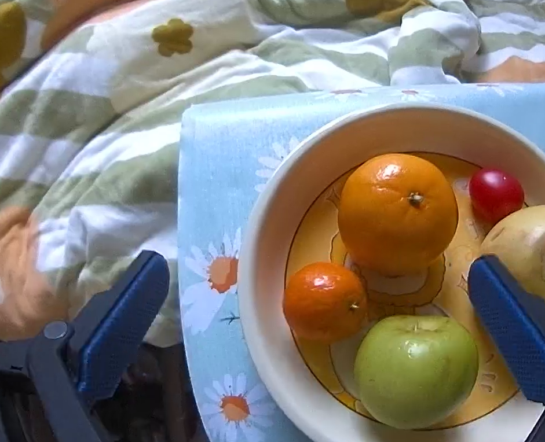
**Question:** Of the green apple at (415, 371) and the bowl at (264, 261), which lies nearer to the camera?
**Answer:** the green apple

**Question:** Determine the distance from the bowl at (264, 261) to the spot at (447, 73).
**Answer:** approx. 0.40 metres

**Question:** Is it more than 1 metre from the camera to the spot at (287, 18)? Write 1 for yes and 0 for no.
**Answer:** 0

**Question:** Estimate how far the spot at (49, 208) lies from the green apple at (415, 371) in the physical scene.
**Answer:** approx. 0.48 metres

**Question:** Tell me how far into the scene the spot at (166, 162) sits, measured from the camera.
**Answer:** approx. 0.37 metres

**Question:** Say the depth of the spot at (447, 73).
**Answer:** approx. 0.41 metres

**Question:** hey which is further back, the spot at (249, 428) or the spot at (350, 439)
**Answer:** the spot at (249, 428)

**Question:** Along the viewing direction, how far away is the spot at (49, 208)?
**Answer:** approx. 0.43 metres

